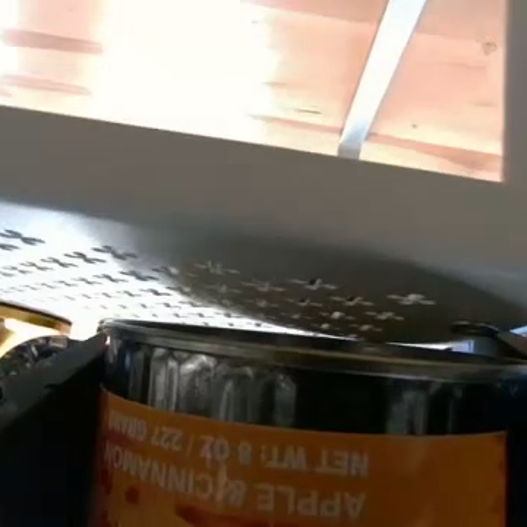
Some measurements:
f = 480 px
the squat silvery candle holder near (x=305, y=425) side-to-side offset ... Left by 0.007m
